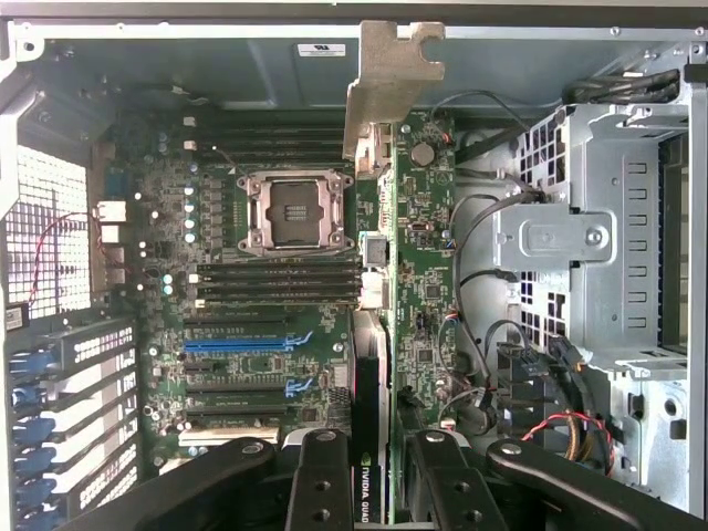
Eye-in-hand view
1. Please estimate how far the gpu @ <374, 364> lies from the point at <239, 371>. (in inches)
11 inches
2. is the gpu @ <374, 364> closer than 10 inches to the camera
yes
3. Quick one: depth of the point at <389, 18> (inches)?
9 inches
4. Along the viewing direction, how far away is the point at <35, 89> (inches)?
10 inches
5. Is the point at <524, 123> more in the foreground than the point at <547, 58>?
no
